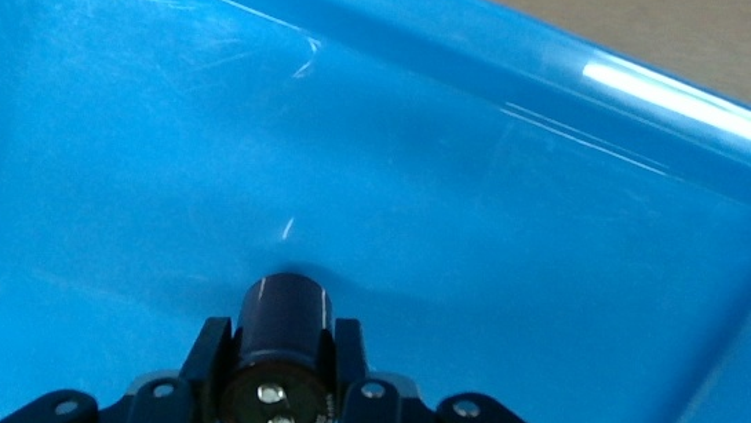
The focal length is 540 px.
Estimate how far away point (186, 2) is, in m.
0.16
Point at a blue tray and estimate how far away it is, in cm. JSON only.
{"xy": [145, 106], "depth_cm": 17.1}
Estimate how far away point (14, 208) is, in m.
0.18
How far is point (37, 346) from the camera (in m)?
0.20
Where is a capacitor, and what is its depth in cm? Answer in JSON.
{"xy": [280, 361], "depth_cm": 12.9}
